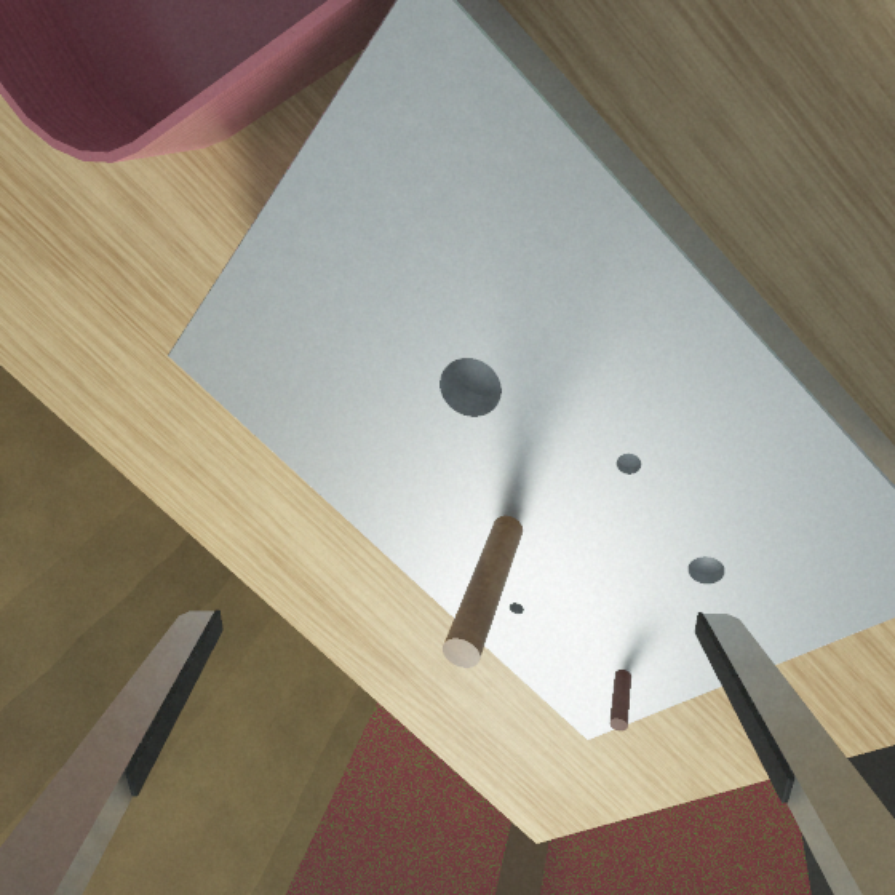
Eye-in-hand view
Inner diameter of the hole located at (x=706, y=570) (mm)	9 mm
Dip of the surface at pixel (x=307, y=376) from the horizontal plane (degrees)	0°
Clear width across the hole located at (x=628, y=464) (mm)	6 mm
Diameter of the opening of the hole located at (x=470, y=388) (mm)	17 mm
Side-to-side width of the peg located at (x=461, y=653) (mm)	9 mm
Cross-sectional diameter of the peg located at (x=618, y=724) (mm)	5 mm
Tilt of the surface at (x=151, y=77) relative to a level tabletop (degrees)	0°
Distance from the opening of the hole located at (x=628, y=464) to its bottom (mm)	4 mm
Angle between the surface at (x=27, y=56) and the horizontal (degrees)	90°
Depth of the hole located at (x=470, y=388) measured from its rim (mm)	14 mm
